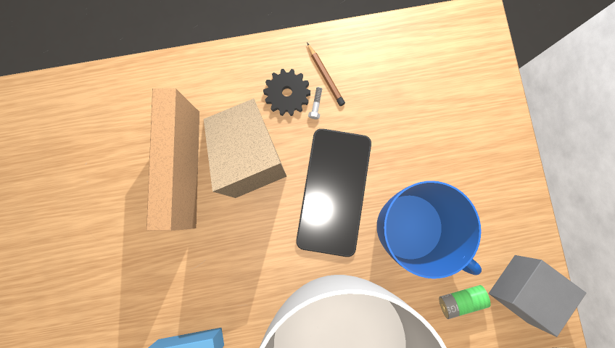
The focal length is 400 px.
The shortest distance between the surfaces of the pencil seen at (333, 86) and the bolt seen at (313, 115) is 9 millimeters.
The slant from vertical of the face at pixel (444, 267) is 4°.
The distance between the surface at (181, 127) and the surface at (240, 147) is 70 millimeters.
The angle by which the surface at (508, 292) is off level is 90°.
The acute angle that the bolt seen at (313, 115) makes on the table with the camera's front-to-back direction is 10°.
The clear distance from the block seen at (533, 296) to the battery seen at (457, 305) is 9 millimeters.
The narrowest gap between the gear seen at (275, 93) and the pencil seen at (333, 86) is 20 millimeters.
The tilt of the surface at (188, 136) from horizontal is 90°.
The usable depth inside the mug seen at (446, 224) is 88 millimeters.
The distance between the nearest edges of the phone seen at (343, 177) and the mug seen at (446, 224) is 20 millimeters.
